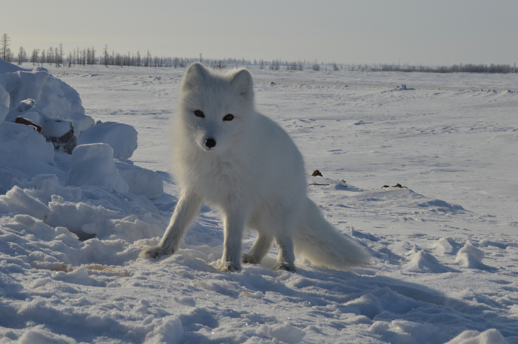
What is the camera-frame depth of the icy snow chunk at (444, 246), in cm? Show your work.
Edges: (433, 246), (453, 246)
Physical size across the line of sight: about 19.7 cm
Size in the image = 453 - 433 = 20 px
Focal length: about 420 px
Depth = focal length * physical size / size in the image = 420 * 19.7 / 20 = 413.7 cm
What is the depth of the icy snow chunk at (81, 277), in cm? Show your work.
Edges: (52, 276), (104, 284)
Physical size across the line of sight: about 27.2 cm
Size in the image = sqrt((104 - 52)^2 + (284 - 276)^2) = 53 px
Depth = focal length * physical size / size in the image = 420 * 27.2 / 53 = 215.5 cm
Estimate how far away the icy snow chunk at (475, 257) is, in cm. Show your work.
Edges: (460, 248), (494, 268)
Physical size across the line of sight: about 36.3 cm
Size in the image = sqrt((494 - 460)^2 + (268 - 248)^2) = 39 px
Depth = focal length * physical size / size in the image = 420 * 36.3 / 39 = 390.9 cm
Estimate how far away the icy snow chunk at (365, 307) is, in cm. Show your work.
Edges: (345, 304), (383, 310)
Physical size across the line of sight: about 22.3 cm
Size in the image = sqrt((383 - 345)^2 + (310 - 304)^2) = 38 px
Depth = focal length * physical size / size in the image = 420 * 22.3 / 38 = 246.5 cm
